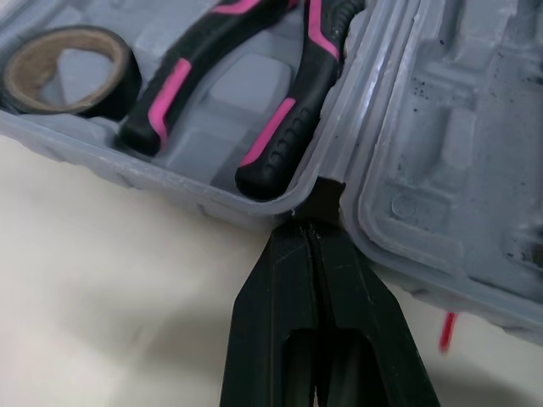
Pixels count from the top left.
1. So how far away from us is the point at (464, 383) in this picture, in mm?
I'd estimate 80mm.
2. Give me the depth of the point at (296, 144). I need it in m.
0.098m, roughly.
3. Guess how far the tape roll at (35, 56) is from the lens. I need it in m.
Close to 0.113m.
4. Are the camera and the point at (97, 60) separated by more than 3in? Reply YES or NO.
YES
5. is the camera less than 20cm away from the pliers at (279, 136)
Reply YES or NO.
YES
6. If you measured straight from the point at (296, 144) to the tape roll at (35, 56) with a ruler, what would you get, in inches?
I get 3.8in.
